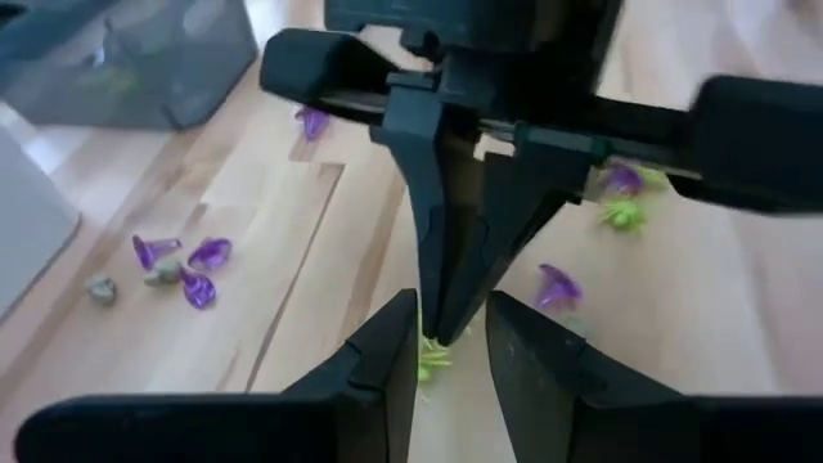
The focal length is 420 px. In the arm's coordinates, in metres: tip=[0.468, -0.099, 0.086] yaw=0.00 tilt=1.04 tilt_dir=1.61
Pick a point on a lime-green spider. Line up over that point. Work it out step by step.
Lime-green spider: at (624, 216)
Spot straight below the gripper: (453, 410)
Gap right in the image ≈ 0.097 m
Gap up in the image ≈ 0.094 m
Image right, in the arm's axes = (cos(yaw), sin(yaw)) = (cos(0.00), sin(0.00)) = (1.000, 0.000)
Image up, in the arm's axes = (-sin(yaw), cos(yaw)) = (0.000, 1.000)
Move = gap right * image right + gap up * image up = 0.097 * (1.000, 0.000) + 0.094 * (0.000, 1.000) = (0.097, 0.094) m
Target = tip + move = (0.468, -0.099) + (0.097, 0.094) = (0.565, -0.005) m
Length of the move = sqrt(0.097^2 + 0.094^2) = 0.135 m
Already lined up (within 0.02 m)? 0.135 >= 0.02, so no
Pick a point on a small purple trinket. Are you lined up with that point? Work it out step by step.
Small purple trinket: at (210, 256)
Spot straight below the gripper: (453, 410)
Gap right in the image ≈ -0.131 m
Gap up in the image ≈ 0.085 m
Image right, in the arm's axes = (cos(yaw), sin(yaw)) = (cos(0.00), sin(0.00)) = (1.000, 0.000)
Image up, in the arm's axes = (-sin(yaw), cos(yaw)) = (0.000, 1.000)
Move = gap right * image right + gap up * image up = -0.131 * (1.000, 0.000) + 0.085 * (0.000, 1.000) = (-0.131, 0.085) m
Target = tip + move = (0.468, -0.099) + (-0.131, 0.085) = (0.337, -0.014) m
Length of the move = sqrt((-0.131)^2 + 0.085^2) = 0.156 m
Lined up (within 0.02 m)? 0.156 >= 0.02, so no
